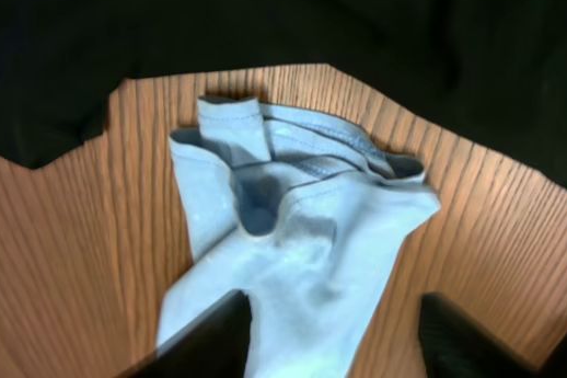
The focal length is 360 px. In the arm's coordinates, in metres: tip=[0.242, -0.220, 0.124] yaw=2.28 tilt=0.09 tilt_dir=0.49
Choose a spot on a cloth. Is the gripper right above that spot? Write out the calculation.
Cloth: pixel (307, 203)
Spot straight below the gripper: (340, 129)
Gap right in the picture: about -0.020 m
Gap up in the picture: about -0.043 m
Picture right, in the arm's axes = (cos(yaw), sin(yaw)) = (cos(2.28), sin(2.28)) = (-0.651, 0.759)
Picture up, in the arm's axes = (-sin(yaw), cos(yaw)) = (-0.759, -0.651)
Move = gap right * picture right + gap up * picture up = -0.020 * (-0.651, 0.759) + (-0.043) * (-0.759, -0.651) = (0.046, 0.013) m
New position = tip + move = (0.242, -0.220) + (0.046, 0.013) = (0.288, -0.207) m
Distance to move = sqrt(0.046^2 + 0.013^2) = 0.048 m
Lined up (within 0.02 m)? 0.048 >= 0.02, so no
